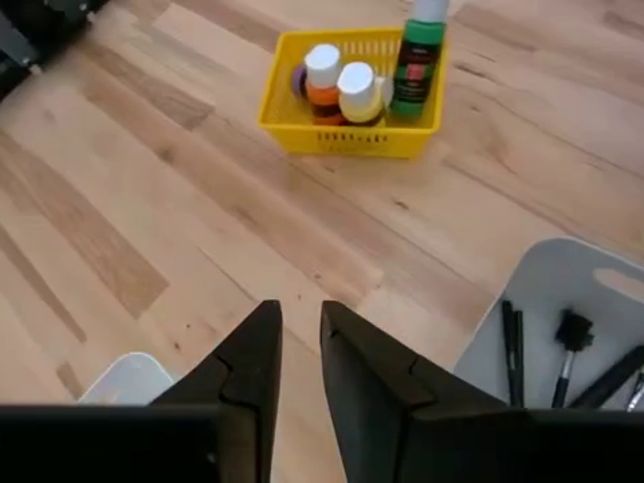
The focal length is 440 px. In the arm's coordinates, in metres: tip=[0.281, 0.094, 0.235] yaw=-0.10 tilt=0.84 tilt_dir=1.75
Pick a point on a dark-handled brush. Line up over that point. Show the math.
Dark-handled brush: at (574, 337)
Spot straight below the gripper: (372, 401)
Error right in the picture ~ 0.141 m
Error up in the picture ~ 0.037 m
Picture right, in the arm's axes = (cos(yaw), sin(yaw)) = (cos(-0.10), sin(-0.10)) = (0.995, -0.100)
Picture up, in the arm's axes = (-sin(yaw), cos(yaw)) = (0.100, 0.995)
Move = error right * picture right + error up * picture up = 0.141 * (0.995, -0.100) + 0.037 * (0.100, 0.995) = (0.144, 0.023) m
Goal = tip + move = (0.281, 0.094) + (0.144, 0.023) = (0.425, 0.117) m
Length of the move = sqrt(0.144**2 + 0.023**2) = 0.146 m
Lined up to begin with (within 0.02 m)? 0.146 >= 0.02, so no
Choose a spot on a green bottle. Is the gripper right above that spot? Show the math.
Green bottle: at (425, 24)
Spot straight below the gripper: (372, 401)
Error right in the picture ~ 0.078 m
Error up in the picture ~ 0.278 m
Picture right, in the arm's axes = (cos(yaw), sin(yaw)) = (cos(-0.10), sin(-0.10)) = (0.995, -0.100)
Picture up, in the arm's axes = (-sin(yaw), cos(yaw)) = (0.100, 0.995)
Move = error right * picture right + error up * picture up = 0.078 * (0.995, -0.100) + 0.278 * (0.100, 0.995) = (0.105, 0.269) m
Goal = tip + move = (0.281, 0.094) + (0.105, 0.269) = (0.386, 0.363) m
Length of the move = sqrt(0.105**2 + 0.269**2) = 0.289 m
Lined up (within 0.02 m)? 0.289 >= 0.02, so no
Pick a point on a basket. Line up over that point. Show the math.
Basket: at (396, 138)
Spot straight below the gripper: (372, 401)
Error right in the picture ~ 0.044 m
Error up in the picture ~ 0.201 m
Picture right, in the arm's axes = (cos(yaw), sin(yaw)) = (cos(-0.10), sin(-0.10)) = (0.995, -0.100)
Picture up, in the arm's axes = (-sin(yaw), cos(yaw)) = (0.100, 0.995)
Move = error right * picture right + error up * picture up = 0.044 * (0.995, -0.100) + 0.201 * (0.100, 0.995) = (0.064, 0.196) m
Goal = tip + move = (0.281, 0.094) + (0.064, 0.196) = (0.345, 0.290) m
Length of the move = sqrt(0.064**2 + 0.196**2) = 0.206 m
Lined up to begin with (within 0.02 m)? 0.206 >= 0.02, so no
